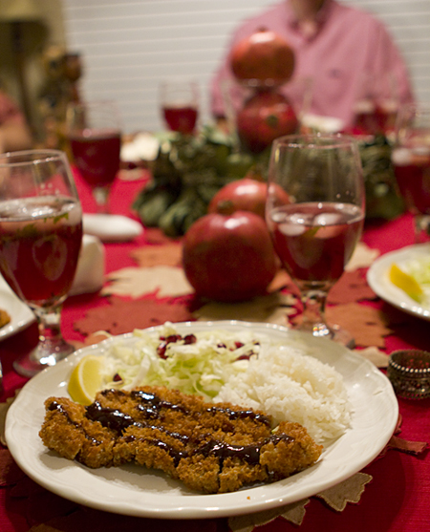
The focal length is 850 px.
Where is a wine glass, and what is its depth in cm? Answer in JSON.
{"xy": [315, 217], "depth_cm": 76.1}
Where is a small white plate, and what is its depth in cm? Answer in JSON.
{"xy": [172, 493], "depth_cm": 55.3}
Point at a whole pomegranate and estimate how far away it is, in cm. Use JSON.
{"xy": [228, 257], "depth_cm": 84.3}
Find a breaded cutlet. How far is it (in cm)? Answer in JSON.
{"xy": [179, 438], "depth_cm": 57.7}
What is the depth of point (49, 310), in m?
0.762
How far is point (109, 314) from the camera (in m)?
0.846
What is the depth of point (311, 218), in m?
0.760
